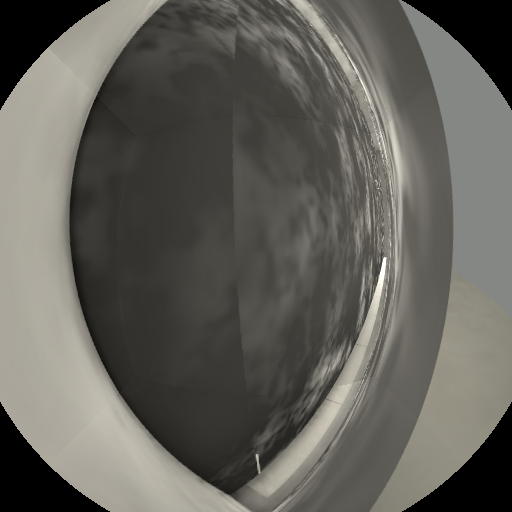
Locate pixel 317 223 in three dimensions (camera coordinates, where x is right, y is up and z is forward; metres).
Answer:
(0.081, 0.043, 0.223)

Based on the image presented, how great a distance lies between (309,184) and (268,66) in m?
0.176

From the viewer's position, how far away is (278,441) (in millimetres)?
225

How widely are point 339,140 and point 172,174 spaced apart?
1.388 ft

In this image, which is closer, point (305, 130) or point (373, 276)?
point (305, 130)

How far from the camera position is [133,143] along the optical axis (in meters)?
0.063

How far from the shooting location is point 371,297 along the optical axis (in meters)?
1.112

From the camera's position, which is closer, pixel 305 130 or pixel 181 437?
pixel 181 437

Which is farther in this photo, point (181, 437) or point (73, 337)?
point (181, 437)

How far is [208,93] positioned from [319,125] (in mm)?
236

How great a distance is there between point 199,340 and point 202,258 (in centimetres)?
5.4

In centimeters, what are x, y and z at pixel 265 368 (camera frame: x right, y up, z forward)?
(1.0, -11.7, 15.9)

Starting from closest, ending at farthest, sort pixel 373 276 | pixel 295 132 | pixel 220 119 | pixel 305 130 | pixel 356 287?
pixel 220 119 → pixel 295 132 → pixel 305 130 → pixel 356 287 → pixel 373 276

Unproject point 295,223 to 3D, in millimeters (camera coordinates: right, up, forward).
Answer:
(41, 34, 180)

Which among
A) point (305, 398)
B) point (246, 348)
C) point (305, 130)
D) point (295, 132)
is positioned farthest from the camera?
point (305, 398)

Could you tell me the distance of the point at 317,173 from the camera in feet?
0.729

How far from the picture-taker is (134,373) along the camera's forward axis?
0.068m

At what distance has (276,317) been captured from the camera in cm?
16.5

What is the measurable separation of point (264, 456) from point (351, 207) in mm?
607

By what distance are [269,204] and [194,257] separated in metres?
0.080

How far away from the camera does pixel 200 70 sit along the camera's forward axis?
7.8 centimetres

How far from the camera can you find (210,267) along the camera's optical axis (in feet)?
0.353

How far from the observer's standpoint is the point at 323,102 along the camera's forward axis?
0.272 meters
